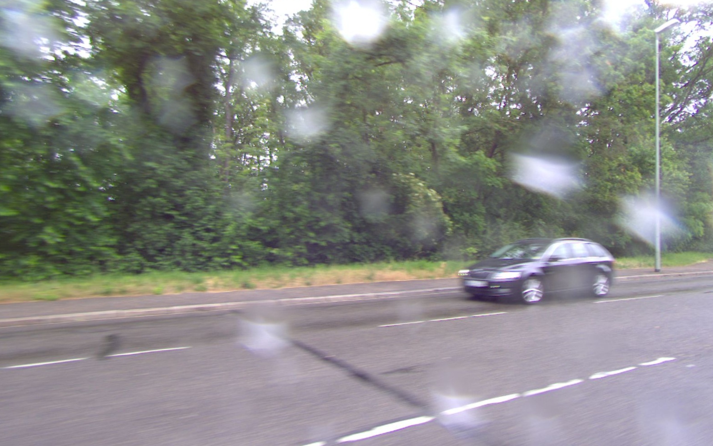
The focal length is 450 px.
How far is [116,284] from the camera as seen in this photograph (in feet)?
30.6

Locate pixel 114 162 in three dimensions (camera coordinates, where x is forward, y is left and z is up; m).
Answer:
(12.32, 6.85, 1.64)

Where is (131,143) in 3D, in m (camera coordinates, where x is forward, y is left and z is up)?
(12.34, 6.35, 2.17)

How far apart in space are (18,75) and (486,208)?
17715 millimetres

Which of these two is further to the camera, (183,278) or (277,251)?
(277,251)

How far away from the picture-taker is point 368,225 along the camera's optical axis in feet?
54.9

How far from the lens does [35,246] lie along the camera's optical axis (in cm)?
1123

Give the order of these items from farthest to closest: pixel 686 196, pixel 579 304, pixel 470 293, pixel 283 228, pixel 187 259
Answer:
pixel 686 196, pixel 283 228, pixel 187 259, pixel 470 293, pixel 579 304

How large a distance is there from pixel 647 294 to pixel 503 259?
3.23 meters

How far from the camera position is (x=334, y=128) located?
12211mm

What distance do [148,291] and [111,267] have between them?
225 centimetres

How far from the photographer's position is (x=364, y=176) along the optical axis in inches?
680

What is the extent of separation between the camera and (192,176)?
43.6 feet

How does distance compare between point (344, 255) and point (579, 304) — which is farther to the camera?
point (344, 255)

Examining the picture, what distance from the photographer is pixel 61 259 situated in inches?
443

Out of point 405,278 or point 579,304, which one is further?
point 405,278

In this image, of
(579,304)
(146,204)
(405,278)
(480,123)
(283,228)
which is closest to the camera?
(579,304)

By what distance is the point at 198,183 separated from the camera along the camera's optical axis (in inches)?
531

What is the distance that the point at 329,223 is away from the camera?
15.6 metres

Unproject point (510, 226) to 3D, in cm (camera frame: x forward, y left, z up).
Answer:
(2054, -698, -14)

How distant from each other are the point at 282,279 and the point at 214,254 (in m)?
3.18

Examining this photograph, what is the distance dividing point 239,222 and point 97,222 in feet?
12.7

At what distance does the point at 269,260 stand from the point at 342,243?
4.04 meters
